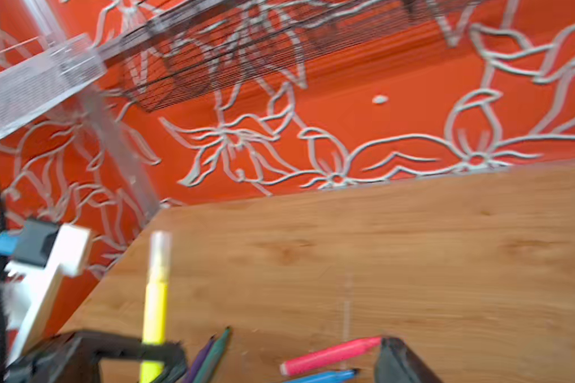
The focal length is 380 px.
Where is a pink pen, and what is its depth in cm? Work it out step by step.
Position in the image: (360, 346)
Endpoints: (280, 371), (382, 339)
Apparent size = √((382 - 280)² + (371 - 339)²) = 107 px
Actual size ≈ 11.9 cm
Depth = focal length × actual size / apparent size = 380 × 11.9 / 107 = 42.3 cm
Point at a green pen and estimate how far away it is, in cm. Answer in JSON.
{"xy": [209, 365], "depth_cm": 48.8}
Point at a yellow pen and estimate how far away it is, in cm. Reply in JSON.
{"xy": [152, 323], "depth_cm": 27.5}
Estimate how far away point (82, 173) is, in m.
0.88
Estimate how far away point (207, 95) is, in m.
0.79
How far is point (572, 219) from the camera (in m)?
0.45
